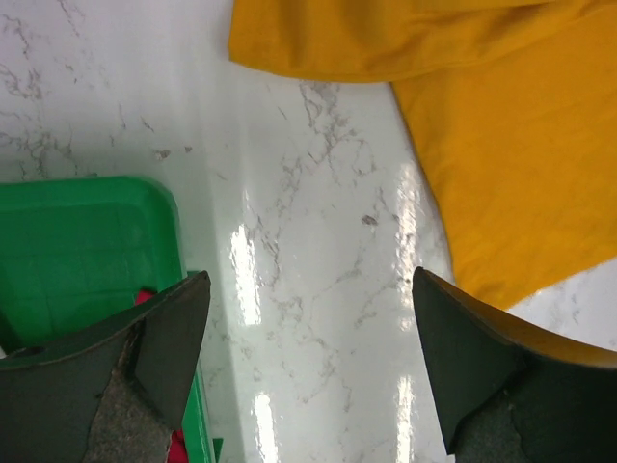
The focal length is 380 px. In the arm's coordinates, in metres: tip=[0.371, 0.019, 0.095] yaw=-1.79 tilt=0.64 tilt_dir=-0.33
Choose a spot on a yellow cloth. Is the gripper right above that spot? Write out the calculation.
Yellow cloth: at (506, 87)
Spot straight below the gripper: (300, 230)
Offset right in the picture ≈ 0.118 m
Offset up in the picture ≈ 0.083 m
Picture right, in the arm's axes = (cos(yaw), sin(yaw)) = (cos(-1.79), sin(-1.79)) = (-0.217, -0.976)
Picture up, in the arm's axes = (-sin(yaw), cos(yaw)) = (0.976, -0.217)
Move = offset right · picture right + offset up · picture up = 0.118 · (-0.217, -0.976) + 0.083 · (0.976, -0.217) = (0.055, -0.133) m
New position = tip + move = (0.371, 0.019) + (0.055, -0.133) = (0.426, -0.114) m
Length of the move = √(0.055² + (-0.133)²) = 0.144 m
Lined up (within 0.02 m)? 0.144 ≥ 0.02, so no
